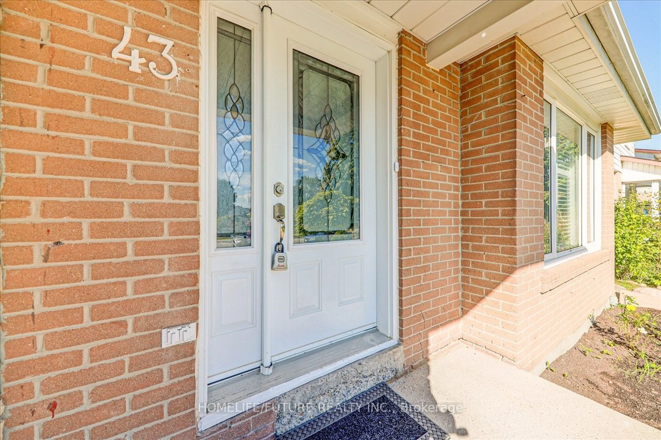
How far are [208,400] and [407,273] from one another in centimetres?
150

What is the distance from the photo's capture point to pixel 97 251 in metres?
1.09

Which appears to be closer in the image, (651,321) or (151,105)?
(151,105)

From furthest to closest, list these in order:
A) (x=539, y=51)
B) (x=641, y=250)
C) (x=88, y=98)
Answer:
(x=641, y=250) → (x=539, y=51) → (x=88, y=98)

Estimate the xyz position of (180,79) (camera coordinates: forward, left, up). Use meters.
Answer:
(1.26, 0.68, 0.64)

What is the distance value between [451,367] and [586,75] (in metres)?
3.29

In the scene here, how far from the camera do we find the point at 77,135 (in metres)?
1.05

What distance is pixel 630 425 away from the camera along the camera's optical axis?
1.71 m

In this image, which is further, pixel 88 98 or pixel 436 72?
pixel 436 72

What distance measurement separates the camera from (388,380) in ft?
6.68

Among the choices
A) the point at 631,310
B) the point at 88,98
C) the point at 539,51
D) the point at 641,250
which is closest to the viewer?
the point at 88,98

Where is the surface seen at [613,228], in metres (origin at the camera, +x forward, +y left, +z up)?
(4.58, -4.69, -0.14)

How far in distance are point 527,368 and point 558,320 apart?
84cm

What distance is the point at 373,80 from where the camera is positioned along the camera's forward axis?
2221 millimetres

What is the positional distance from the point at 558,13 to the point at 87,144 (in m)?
2.99

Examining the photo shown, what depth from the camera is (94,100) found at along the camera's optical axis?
1082 millimetres

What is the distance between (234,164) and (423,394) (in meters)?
1.97

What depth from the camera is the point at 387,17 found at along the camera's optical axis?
198 cm

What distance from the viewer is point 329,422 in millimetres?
1660

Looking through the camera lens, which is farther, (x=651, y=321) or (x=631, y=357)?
(x=651, y=321)

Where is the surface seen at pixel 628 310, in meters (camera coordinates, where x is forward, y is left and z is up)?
(3.49, -3.76, -1.14)

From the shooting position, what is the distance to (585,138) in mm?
4031

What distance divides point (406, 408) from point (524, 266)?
149 centimetres
